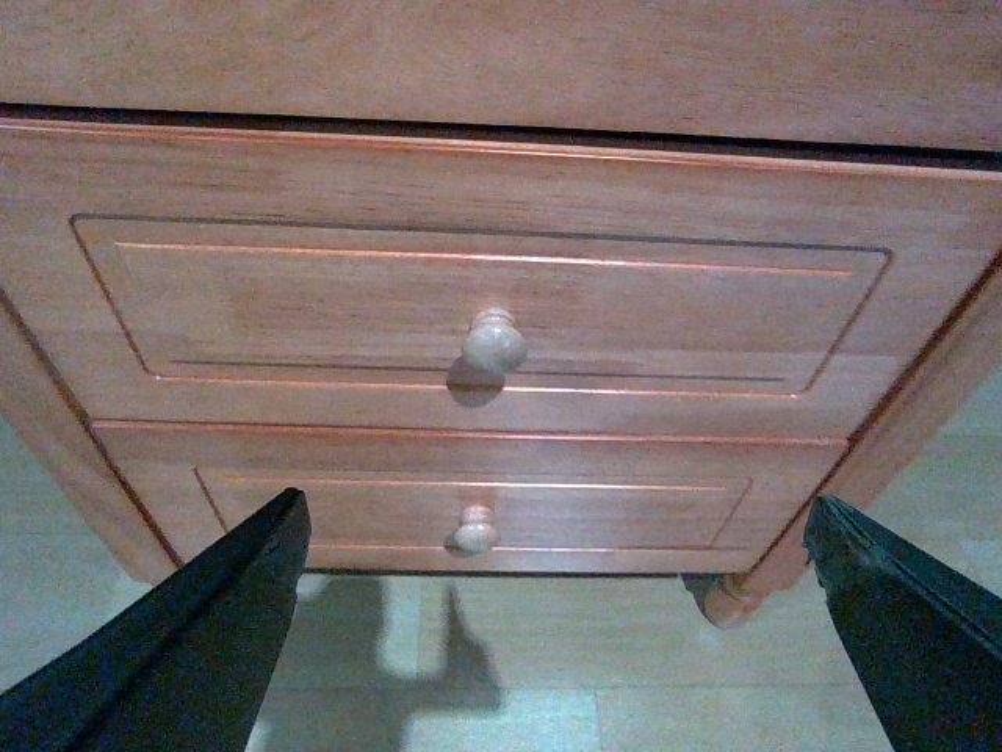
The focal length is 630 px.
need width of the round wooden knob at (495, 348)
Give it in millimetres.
24 millimetres.

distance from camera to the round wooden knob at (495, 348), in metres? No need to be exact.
0.23 metres.

